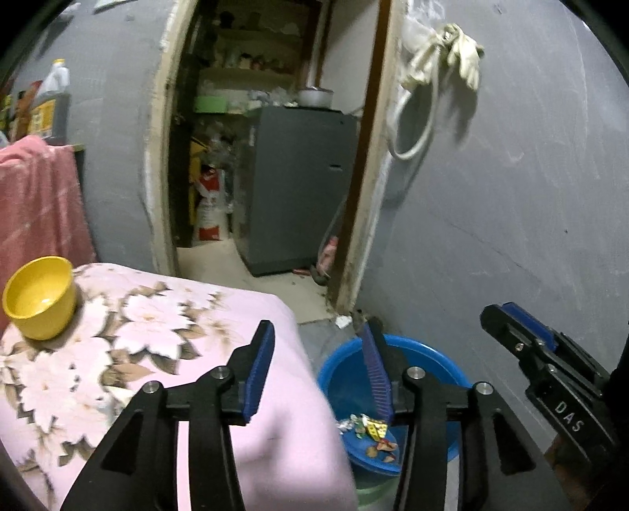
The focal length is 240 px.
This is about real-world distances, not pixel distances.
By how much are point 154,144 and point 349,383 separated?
727mm

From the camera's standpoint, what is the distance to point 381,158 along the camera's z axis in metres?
0.75

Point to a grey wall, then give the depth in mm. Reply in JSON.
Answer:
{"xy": [511, 197], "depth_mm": 451}

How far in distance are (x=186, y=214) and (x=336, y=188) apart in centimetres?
91.8

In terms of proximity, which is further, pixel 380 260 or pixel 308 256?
pixel 308 256

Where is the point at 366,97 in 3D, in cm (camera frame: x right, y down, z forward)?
(18.6, -61.8, 72.0)

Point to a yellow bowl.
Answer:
(39, 297)

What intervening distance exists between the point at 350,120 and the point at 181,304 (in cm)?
109.6

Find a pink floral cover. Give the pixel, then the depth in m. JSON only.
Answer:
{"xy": [157, 334], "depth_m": 0.229}

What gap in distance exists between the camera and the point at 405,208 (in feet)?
2.70

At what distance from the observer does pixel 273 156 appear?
93.8 centimetres

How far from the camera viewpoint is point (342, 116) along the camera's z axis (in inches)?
38.43

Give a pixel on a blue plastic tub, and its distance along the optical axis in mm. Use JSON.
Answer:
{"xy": [346, 374], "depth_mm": 404}

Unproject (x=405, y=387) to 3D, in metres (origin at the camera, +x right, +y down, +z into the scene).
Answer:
(0.030, 0.041, 0.070)

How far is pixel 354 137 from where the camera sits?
1061mm

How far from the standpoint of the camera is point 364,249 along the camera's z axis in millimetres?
917

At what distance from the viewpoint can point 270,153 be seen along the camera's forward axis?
0.93m

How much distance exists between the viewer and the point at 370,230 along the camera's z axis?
87.6 cm

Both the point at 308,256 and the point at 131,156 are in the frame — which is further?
the point at 308,256

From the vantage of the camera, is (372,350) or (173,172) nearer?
(372,350)

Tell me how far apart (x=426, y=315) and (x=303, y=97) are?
113.2 centimetres
